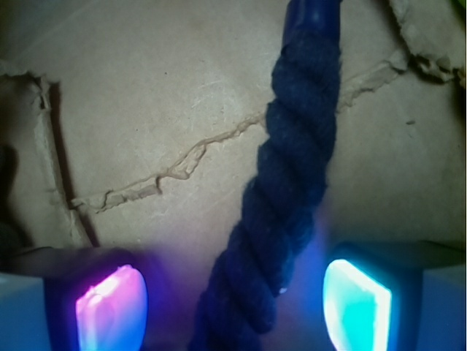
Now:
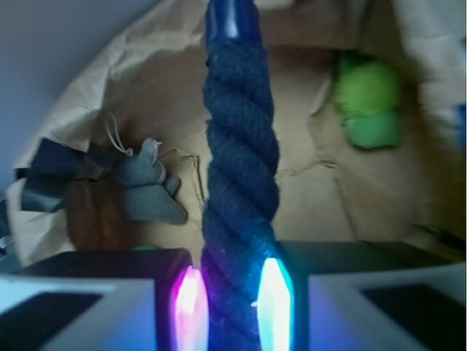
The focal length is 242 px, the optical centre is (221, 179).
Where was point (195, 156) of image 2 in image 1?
[44, 82]
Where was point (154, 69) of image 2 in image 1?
out of view
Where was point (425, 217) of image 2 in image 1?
out of view
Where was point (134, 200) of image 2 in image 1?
out of view
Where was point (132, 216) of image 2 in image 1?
out of view
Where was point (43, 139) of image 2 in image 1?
out of view
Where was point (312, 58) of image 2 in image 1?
out of view
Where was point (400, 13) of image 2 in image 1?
out of view
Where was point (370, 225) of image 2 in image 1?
out of view
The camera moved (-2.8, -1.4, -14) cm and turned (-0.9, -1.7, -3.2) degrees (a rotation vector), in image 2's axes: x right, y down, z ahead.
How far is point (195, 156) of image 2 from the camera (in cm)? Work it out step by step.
Same point in image 1: (44, 82)
Lens distortion: too large to triangulate
Depth ≈ 21.3 cm
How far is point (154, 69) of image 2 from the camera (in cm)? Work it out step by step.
Same point in image 1: out of view, so can't triangulate
Depth ≈ 16.1 cm
